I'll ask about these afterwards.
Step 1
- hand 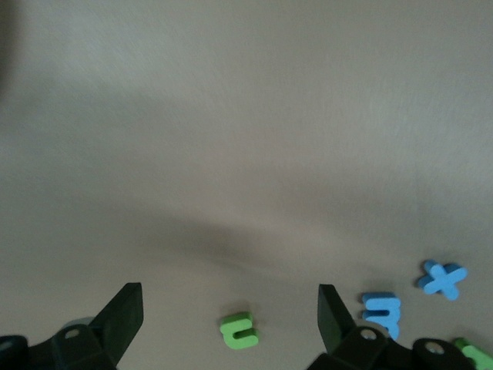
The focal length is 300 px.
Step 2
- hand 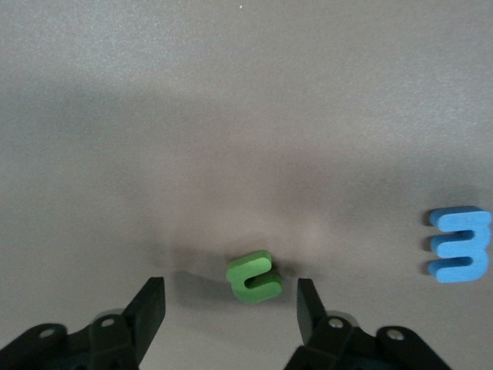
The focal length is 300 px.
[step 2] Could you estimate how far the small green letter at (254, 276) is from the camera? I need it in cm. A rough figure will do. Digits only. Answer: 16
